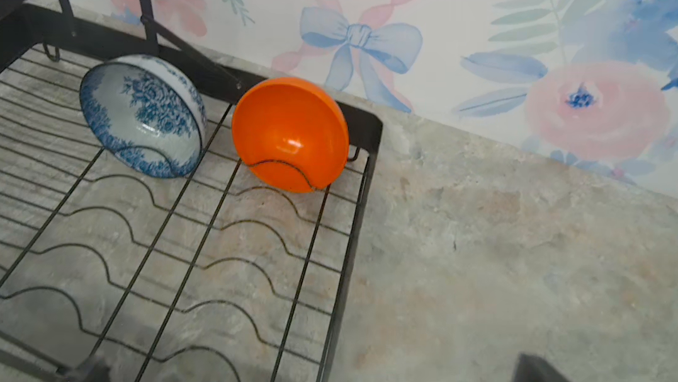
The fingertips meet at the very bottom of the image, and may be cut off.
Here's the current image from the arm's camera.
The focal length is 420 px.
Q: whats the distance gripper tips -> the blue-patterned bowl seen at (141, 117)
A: about 37.5 centimeters
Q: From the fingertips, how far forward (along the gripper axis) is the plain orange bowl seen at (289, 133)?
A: about 30.9 centimeters
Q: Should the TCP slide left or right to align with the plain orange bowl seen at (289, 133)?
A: left
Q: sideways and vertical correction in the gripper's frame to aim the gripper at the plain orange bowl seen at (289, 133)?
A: left by 2.0 centimeters, down by 9.6 centimeters
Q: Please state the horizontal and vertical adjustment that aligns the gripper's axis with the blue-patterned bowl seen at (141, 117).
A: left by 16.7 centimeters, down by 8.6 centimeters
